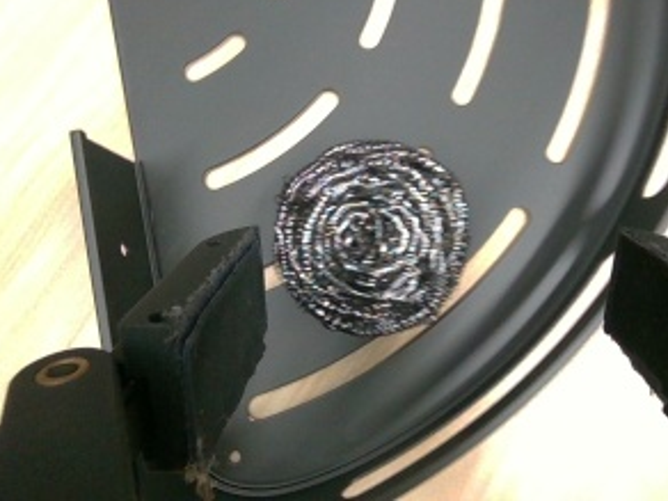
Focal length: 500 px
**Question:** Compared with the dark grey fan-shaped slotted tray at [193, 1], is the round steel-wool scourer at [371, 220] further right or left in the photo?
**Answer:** right

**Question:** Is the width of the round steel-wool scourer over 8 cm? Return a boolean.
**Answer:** false

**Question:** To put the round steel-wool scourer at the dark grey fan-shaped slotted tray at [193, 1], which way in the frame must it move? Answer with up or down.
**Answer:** up

